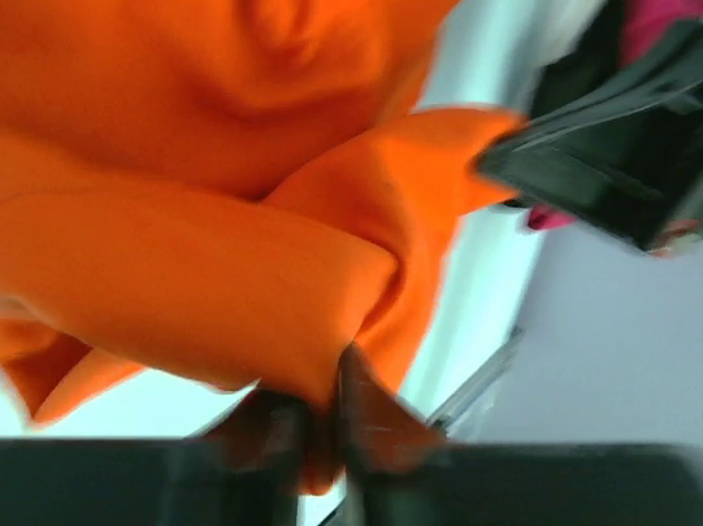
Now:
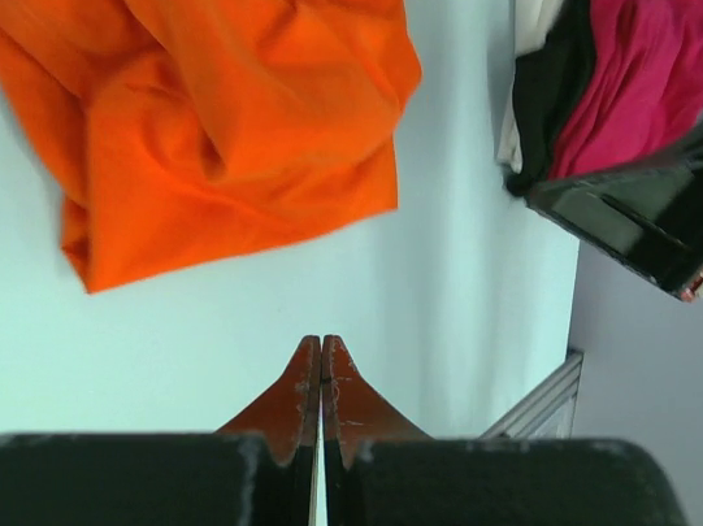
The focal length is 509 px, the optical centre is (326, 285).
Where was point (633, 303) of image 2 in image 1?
[576, 300]
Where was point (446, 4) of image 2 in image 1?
[479, 5]
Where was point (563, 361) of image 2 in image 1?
[500, 344]
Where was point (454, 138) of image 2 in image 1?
hidden
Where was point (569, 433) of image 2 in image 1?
[492, 403]
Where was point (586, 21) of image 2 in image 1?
[619, 40]
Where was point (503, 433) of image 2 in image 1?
[440, 418]
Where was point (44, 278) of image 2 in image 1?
out of view
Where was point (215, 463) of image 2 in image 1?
on the gripper
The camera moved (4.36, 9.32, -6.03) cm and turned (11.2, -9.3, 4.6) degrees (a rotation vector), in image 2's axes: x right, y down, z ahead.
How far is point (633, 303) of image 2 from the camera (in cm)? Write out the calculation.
Match in image 1: (576, 300)
Lens distortion: small
Without the rotation = (576, 300) rotated by (-11.2, 9.3, -4.6) degrees = (701, 382)
Parallax in y = 382 - 303 = 79 px
Pixels from centre = 382 - 285 = 97 px
Depth = (focal length × move down - pixels from centre × move ahead) / parallax = (509 × 9.32 - 97 × (-6.03)) / 79 = (4743.88 - (-584.91)) / 79 = 5328.79 / 79 = 67.5 cm
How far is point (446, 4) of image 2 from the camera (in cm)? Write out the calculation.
Match in image 1: (479, 5)
Lens distortion: small
Without the rotation = (479, 5) rotated by (-11.2, 9.3, -4.6) degrees = (538, 98)
Parallax in y = 98 - 4 = 94 px
Pixels from centre = 98 - 285 = -187 px
Depth = (focal length × move down - pixels from centre × move ahead) / parallax = (509 × 9.32 - (-187) × (-6.03)) / 94 = (4743.88 - 1127.61) / 94 = 3616.27 / 94 = 38.5 cm
